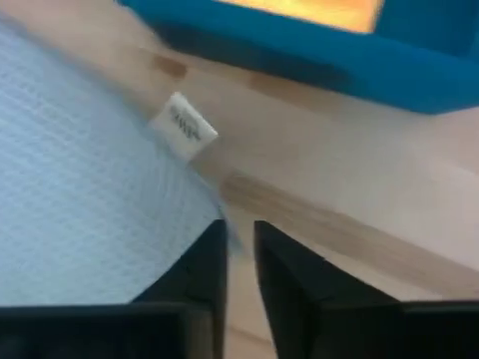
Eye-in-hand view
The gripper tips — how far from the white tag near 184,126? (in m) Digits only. 0.091
